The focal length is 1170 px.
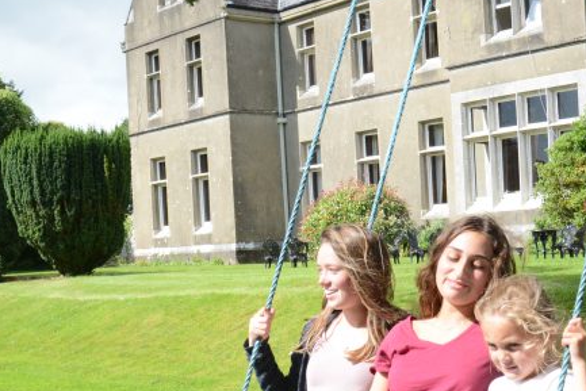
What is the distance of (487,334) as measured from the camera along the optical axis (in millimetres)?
3891

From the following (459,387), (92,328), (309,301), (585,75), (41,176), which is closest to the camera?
(459,387)

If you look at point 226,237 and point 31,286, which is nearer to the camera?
point 31,286

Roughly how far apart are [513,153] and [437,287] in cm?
2281

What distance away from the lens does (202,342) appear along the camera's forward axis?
53.5 ft

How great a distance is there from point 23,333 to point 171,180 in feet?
48.2

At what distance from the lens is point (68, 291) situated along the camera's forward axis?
23.7 meters

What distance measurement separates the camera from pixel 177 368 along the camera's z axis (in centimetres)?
1545

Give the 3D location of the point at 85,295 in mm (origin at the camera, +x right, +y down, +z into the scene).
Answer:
(-3989, 1930, 22323)

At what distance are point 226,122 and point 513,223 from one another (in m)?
10.1

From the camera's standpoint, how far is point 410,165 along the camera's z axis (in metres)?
29.3

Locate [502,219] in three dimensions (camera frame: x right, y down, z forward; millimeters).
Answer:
(4708, 555, 26258)

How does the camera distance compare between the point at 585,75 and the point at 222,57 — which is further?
the point at 222,57

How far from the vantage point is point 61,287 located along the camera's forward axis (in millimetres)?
24984

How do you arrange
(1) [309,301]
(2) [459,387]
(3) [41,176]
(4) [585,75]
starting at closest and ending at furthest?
1. (2) [459,387]
2. (1) [309,301]
3. (4) [585,75]
4. (3) [41,176]

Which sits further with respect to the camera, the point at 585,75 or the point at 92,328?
the point at 585,75

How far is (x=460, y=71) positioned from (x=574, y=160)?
16.6 feet

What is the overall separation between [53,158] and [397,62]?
30.3ft

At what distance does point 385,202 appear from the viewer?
27158 mm

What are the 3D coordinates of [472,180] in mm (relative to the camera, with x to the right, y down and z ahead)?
(4130, -332, 26905)

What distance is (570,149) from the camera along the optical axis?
76.0 ft

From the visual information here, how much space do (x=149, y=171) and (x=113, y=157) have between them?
4681 millimetres

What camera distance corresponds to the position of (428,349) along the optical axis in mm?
4081
